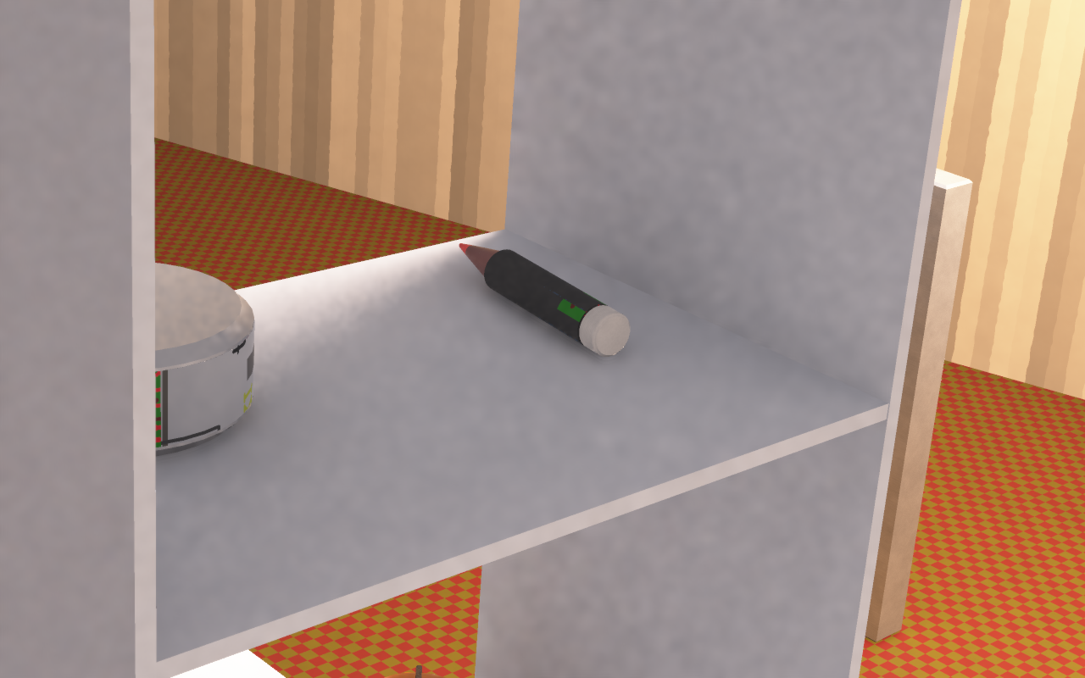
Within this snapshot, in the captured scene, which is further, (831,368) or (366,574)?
(831,368)

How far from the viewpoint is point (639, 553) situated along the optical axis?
80.3cm

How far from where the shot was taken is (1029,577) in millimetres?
3232

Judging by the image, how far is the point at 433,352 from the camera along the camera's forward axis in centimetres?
70.1

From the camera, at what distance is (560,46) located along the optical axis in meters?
0.776

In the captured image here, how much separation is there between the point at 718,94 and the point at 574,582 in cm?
22.9

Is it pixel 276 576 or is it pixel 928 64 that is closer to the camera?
pixel 276 576

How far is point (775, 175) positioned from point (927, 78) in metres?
0.077

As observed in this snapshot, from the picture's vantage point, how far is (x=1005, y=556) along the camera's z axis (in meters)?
3.293

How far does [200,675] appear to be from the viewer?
4.456ft

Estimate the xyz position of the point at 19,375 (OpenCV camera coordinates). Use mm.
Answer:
(-134, 9, 518)

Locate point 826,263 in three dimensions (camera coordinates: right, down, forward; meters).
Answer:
(0.098, -0.026, 0.697)

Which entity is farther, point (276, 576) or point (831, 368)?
point (831, 368)

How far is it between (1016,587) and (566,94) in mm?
2576

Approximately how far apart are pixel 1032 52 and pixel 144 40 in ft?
11.499

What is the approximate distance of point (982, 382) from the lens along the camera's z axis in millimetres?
3958

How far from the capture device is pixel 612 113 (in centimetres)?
76.2
